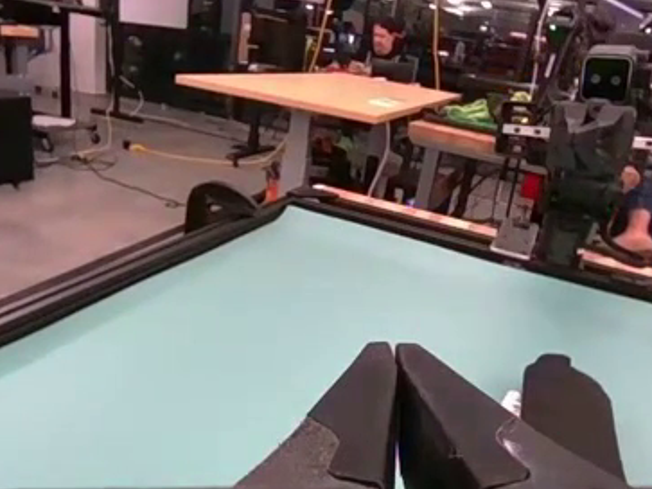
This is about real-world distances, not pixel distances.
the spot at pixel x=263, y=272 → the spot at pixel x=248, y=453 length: 0.319 m
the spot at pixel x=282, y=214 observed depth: 0.877 m
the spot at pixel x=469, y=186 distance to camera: 2.086 m
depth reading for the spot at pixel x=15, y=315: 0.467 m
